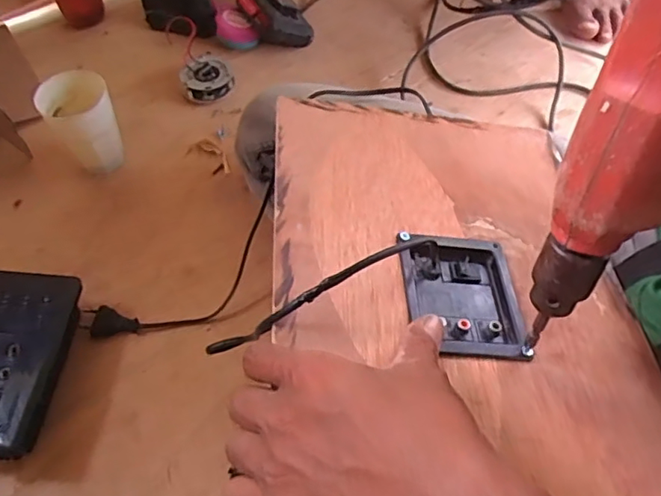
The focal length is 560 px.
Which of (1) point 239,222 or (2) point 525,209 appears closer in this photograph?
(2) point 525,209

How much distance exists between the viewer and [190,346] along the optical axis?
1.836ft

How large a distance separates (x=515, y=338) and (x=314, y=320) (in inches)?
5.12

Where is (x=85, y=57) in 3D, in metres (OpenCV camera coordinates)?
(-0.332, -0.258, 0.764)

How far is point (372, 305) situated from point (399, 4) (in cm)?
64.3

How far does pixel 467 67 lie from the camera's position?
779 mm

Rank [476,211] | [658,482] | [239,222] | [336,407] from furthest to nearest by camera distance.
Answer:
[239,222] > [476,211] > [658,482] > [336,407]

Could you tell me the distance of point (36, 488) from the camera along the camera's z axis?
493 mm

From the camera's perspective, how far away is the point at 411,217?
408 mm

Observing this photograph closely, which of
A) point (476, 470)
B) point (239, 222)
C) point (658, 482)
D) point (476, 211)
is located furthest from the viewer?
point (239, 222)

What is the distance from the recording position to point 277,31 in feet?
2.430

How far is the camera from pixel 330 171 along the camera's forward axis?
0.421m

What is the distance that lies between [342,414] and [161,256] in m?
0.432

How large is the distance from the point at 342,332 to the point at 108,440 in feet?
0.963

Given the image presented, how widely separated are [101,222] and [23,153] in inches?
5.18

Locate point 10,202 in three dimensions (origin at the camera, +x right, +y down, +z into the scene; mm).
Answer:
(-371, -52, 653)

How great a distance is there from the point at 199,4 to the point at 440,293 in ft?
1.971

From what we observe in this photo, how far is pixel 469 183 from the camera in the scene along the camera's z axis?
17.55 inches

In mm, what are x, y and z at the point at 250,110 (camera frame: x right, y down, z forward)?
(-80, -138, 565)

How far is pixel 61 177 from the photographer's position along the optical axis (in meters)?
0.670

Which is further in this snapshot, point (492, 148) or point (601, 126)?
point (492, 148)

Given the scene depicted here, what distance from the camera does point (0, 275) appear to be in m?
0.551

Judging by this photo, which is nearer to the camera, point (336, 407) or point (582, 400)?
point (336, 407)
